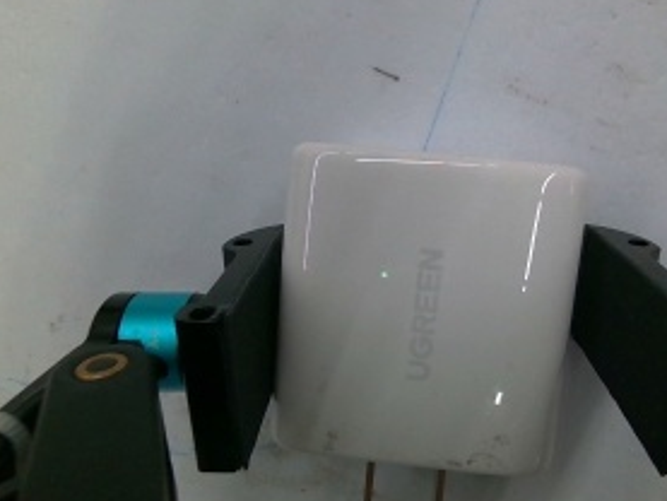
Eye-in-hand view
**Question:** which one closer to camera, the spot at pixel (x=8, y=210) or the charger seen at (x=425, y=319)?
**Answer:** The charger seen at (x=425, y=319)

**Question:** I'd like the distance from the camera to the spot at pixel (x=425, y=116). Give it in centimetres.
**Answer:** Around 10.1 cm

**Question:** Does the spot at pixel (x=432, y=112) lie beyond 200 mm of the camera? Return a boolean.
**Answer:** False

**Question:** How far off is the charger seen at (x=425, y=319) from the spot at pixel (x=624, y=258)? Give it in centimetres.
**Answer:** Around 3.1 cm

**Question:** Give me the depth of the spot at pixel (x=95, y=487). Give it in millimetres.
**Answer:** Around 50 mm

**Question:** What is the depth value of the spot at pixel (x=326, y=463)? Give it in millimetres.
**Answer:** Around 110 mm

